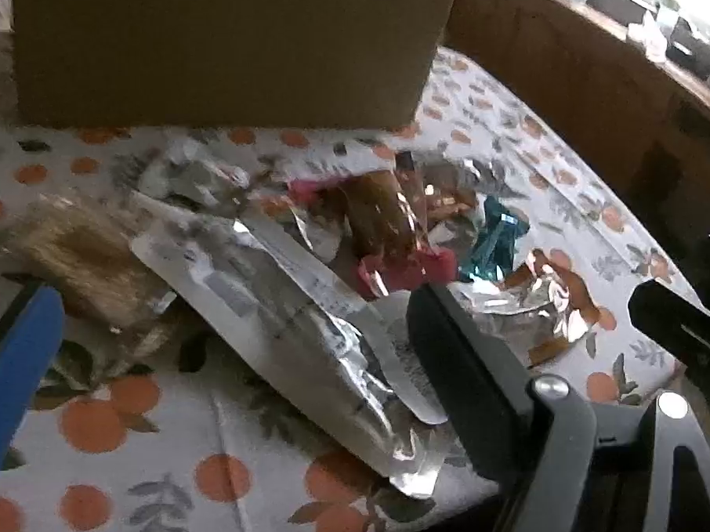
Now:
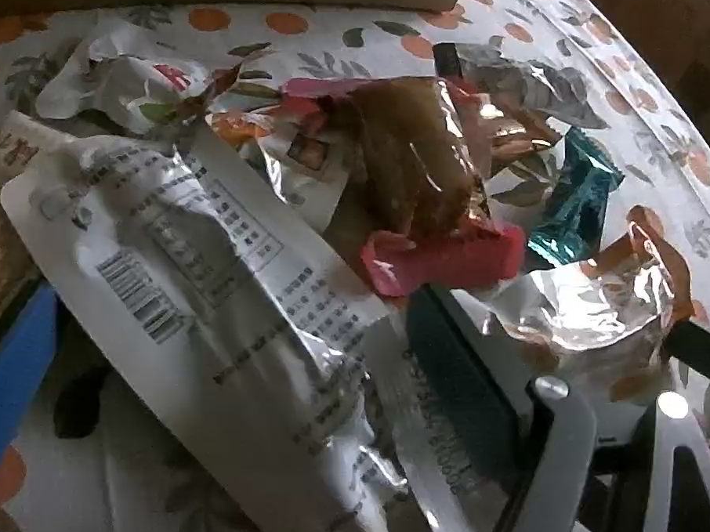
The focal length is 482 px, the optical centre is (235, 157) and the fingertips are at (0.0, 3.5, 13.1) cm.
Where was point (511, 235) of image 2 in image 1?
[446, 257]
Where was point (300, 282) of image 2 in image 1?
[315, 285]
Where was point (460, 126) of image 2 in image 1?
[408, 199]
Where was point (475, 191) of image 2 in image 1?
[418, 232]
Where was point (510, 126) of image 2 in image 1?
[444, 198]
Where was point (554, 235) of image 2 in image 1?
[475, 262]
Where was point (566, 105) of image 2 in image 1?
[488, 184]
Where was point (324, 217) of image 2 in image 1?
[330, 253]
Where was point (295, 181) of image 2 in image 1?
[313, 231]
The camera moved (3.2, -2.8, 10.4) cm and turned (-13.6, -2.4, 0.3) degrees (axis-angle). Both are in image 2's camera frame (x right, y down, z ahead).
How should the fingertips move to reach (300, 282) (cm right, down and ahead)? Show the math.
In image 1: (315, 285)
Lens distortion: small
Without the rotation = (315, 285) rotated by (13.6, 2.4, -0.3) degrees = (333, 168)
Shift in y = 168 − 282 = -114 px
Pixels from centre = 168 − 157 = 11 px
Depth = (focal length × move down − pixels from centre × move ahead) / shift = (482 × (-2.8) − 11 × 10.4) / (-114) = (-1349.6 − 114.4) / (-114) = -1464 / (-114) = 12.8 cm
Right of the camera = (x − centre x) × depth / focal length = (300 − 235) × 12.8 / 482 = 1.7 cm
Down from the camera = (y − centre y) × depth / focal length = (282 − 157) × 12.8 / 482 = 3.3 cm
Offset = (right, down, depth) − fingertips = (1.7, 3.3, 12.8) − (0.0, 3.5, 13.1) = (1.7, -0.2, -0.3) cm
Between the fingers? yes
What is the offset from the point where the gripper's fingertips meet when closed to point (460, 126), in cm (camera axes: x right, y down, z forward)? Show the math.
In image 1: (408, 199)
Lens distortion: too large to triangulate
Depth ≈ 15.1 cm
Right of the camera ≈ 7.6 cm
Down from the camera ≈ -1.1 cm
Offset = (right, down, depth) − fingertips = (7.6, -1.1, 15.1) − (0.0, 3.5, 13.1) = (7.6, -4.6, 2.0) cm
Between the fingers? no
